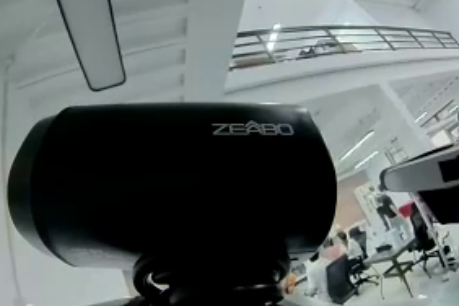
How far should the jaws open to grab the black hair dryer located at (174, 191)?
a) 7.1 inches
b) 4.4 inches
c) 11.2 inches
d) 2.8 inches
d
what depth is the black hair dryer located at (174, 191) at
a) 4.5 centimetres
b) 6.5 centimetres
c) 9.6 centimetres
c
